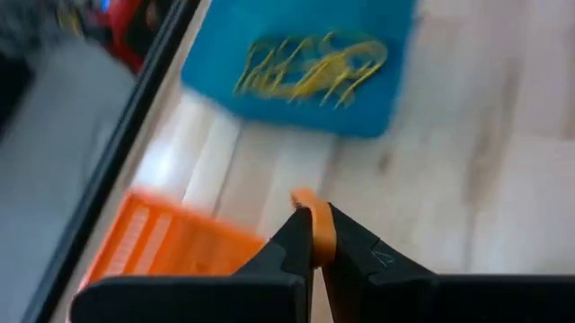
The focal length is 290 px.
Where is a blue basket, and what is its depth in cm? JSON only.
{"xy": [243, 21], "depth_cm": 30.6}
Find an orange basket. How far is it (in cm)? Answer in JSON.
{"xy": [164, 241], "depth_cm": 27.4}
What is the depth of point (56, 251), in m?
0.300
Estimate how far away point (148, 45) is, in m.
1.452
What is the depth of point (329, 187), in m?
0.250
